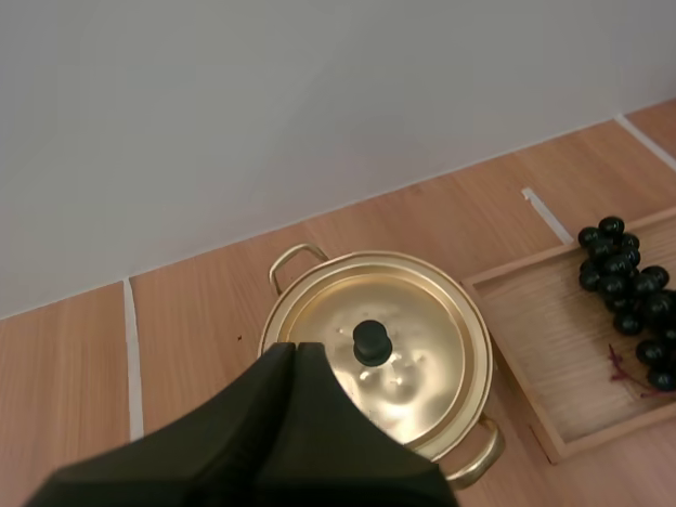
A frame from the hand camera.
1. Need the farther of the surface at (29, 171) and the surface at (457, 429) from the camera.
The surface at (29, 171) sits farther back.
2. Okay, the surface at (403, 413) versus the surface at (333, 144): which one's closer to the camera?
Closer: the surface at (403, 413)
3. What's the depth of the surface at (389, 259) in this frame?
The camera is 35.5 centimetres from the surface at (389, 259).
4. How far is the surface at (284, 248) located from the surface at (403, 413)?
~23.7 centimetres
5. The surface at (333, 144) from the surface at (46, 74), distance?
I'd say 23.3 centimetres.
